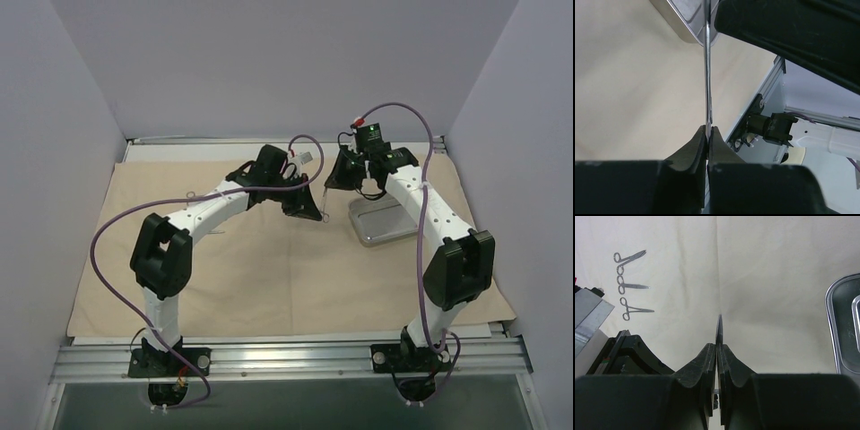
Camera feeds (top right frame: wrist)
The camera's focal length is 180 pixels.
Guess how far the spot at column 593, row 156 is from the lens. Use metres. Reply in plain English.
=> The camera sees the spot at column 593, row 156 at a depth of 0.226 metres.
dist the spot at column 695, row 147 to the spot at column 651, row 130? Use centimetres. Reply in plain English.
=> The real-world distance between the spot at column 695, row 147 and the spot at column 651, row 130 is approximately 21.4 centimetres.
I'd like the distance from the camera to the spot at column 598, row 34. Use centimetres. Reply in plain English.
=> The distance between the lens and the spot at column 598, row 34 is 20.2 centimetres.
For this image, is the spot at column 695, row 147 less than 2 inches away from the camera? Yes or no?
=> No.
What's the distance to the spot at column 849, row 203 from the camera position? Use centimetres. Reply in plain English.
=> The camera sees the spot at column 849, row 203 at a depth of 179.3 centimetres.
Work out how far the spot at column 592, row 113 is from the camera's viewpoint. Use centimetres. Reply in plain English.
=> Measured from the camera, the spot at column 592, row 113 is 21.5 centimetres away.
